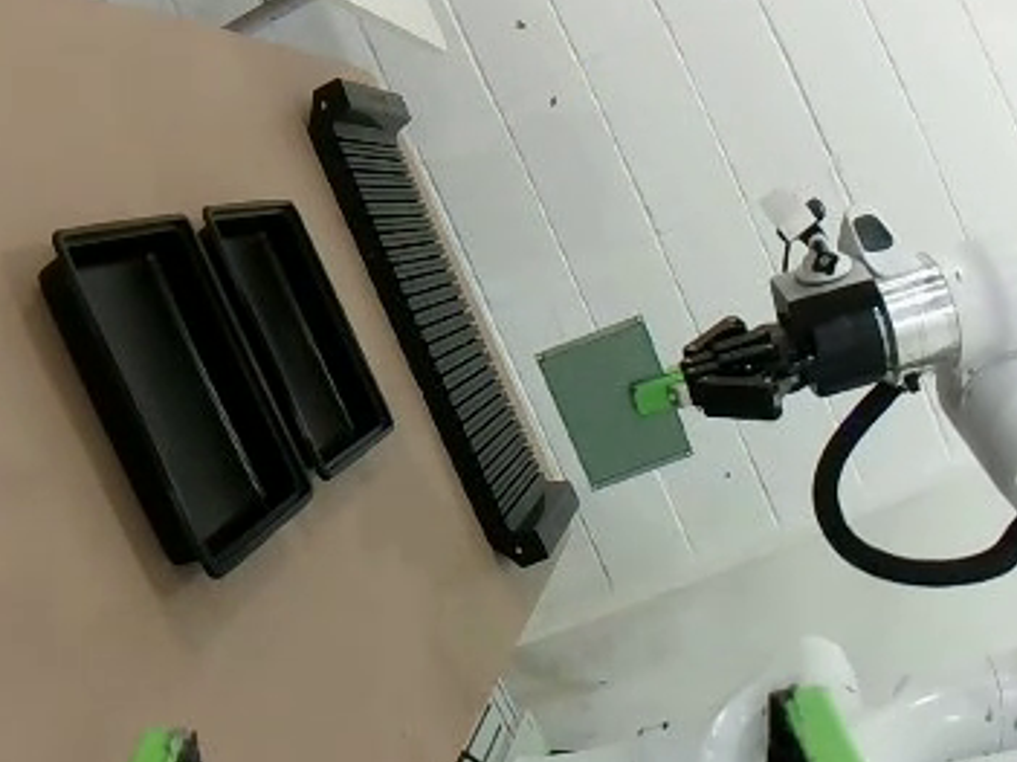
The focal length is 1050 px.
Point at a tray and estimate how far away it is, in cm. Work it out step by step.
Pixel: (178, 389)
Endpoints: (103, 227), (251, 548)
Span in the image = √((251 − 103)² + (548 − 227)²) = 353 px
Actual span ≈ 18.8 cm
Depth = focal length × actual span / span in the image = 1050 × 18.8 / 353 = 55.9 cm
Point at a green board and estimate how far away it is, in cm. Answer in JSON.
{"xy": [595, 369], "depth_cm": 71.7}
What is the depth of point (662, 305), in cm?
208.1
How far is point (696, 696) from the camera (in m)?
2.178
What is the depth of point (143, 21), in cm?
69.3
